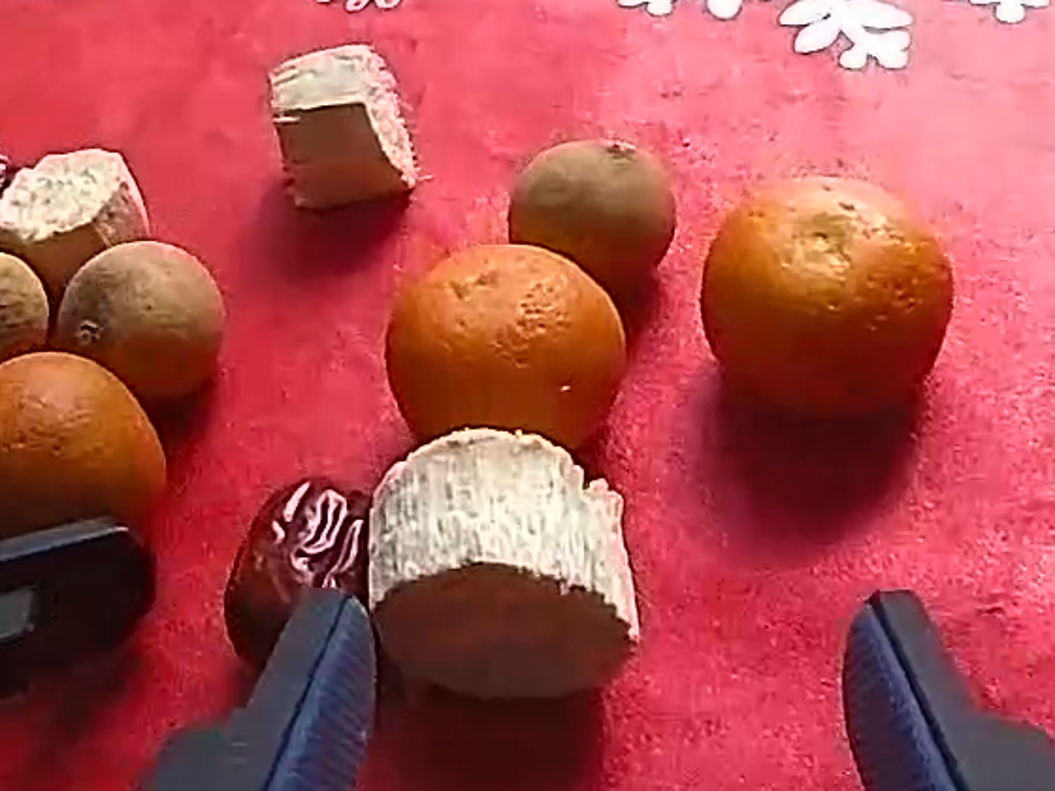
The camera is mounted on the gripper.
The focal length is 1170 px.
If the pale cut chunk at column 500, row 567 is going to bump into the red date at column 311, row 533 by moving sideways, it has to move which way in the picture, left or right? Left
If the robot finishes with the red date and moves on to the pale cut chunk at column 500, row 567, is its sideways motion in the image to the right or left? Right
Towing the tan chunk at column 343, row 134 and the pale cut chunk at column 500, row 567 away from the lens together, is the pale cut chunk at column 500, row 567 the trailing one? Yes
